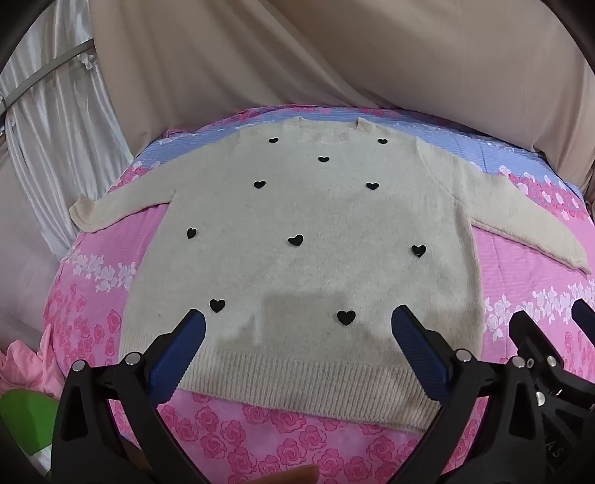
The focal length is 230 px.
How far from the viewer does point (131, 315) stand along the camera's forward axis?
259mm

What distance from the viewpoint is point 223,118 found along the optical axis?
61.4 centimetres

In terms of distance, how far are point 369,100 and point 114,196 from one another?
2.387ft

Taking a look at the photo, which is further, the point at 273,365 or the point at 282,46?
the point at 282,46

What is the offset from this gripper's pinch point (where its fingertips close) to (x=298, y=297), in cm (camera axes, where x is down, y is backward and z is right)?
(2.7, -12.6, 0.1)

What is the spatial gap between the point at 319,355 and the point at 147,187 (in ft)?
1.590

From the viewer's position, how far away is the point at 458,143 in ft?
1.289

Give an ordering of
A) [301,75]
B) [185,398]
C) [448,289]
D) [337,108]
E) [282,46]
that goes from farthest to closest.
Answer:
1. [337,108]
2. [301,75]
3. [282,46]
4. [448,289]
5. [185,398]

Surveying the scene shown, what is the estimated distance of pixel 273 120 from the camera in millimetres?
539

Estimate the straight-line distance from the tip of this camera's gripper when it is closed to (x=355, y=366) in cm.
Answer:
13.0

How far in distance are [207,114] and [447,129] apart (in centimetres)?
68.5

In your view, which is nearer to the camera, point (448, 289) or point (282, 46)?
point (448, 289)

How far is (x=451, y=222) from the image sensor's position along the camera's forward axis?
289 mm

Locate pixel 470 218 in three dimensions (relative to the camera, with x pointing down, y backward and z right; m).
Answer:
(-0.039, -0.288, 0.276)

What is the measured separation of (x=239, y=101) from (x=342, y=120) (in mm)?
309

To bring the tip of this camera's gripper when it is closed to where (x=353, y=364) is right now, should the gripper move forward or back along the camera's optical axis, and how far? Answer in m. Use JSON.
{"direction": "forward", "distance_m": 0.075}

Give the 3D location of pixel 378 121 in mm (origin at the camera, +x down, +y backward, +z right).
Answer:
(-295, -478, 197)

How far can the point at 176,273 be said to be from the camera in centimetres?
29.4

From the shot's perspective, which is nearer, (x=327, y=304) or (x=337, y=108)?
(x=327, y=304)

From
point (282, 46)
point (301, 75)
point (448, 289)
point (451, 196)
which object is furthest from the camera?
point (301, 75)

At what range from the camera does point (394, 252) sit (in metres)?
0.274

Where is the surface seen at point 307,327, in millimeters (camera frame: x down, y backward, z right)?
(91, -235, 11)

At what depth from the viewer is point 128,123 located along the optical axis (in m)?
0.469

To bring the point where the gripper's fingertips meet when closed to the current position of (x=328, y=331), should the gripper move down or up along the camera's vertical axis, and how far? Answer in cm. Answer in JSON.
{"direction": "down", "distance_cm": 5.9}

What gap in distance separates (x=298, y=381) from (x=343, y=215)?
22.3cm

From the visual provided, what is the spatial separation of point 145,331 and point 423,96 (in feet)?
2.377

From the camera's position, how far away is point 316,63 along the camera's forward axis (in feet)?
1.399
